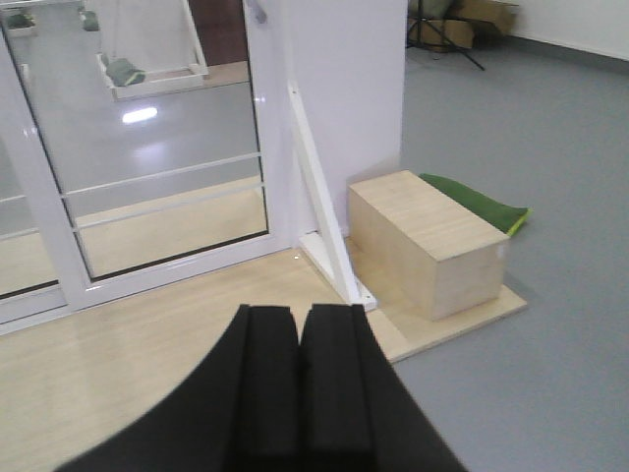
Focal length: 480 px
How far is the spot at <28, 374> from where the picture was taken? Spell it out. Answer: Four feet.
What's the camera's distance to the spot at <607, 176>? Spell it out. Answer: Seven feet.
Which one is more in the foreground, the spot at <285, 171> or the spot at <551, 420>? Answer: The spot at <551, 420>.
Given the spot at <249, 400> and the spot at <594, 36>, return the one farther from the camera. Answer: The spot at <594, 36>.
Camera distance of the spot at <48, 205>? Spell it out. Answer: Four feet.
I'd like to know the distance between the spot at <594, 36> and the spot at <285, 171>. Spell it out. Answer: Nine feet.
